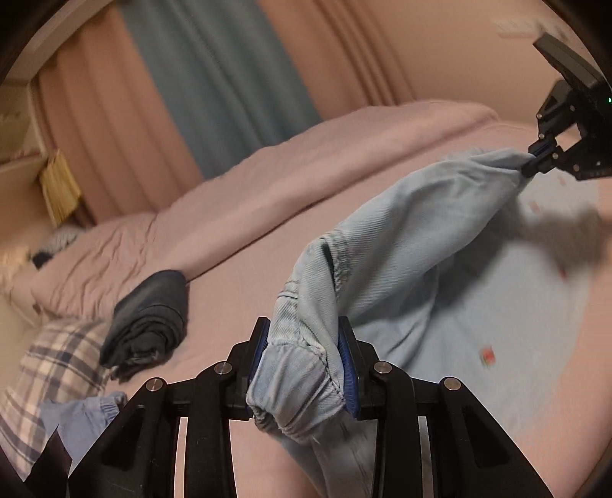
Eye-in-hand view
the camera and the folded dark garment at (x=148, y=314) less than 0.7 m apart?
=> yes
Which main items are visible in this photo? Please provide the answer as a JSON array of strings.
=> ["light blue denim garment", "rolled dark garment", "pink bedding", "plaid item", "curtains", "black grippers"]
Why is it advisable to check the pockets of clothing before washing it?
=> Items left in pockets, such as tissues or coins, may be ruined or may damage the clothing or the washing machine.
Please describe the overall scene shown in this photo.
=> A black gripper holds a light blue denim garment above a bed with pink bedding, while another black gripper holds the garment at the right. A rolled dark garment and a plaid item lie on the left side of the bed. Pink and blue-grey curtains hang in the background.
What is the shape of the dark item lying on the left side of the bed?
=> It is a compact, roughly cylindrical roll.
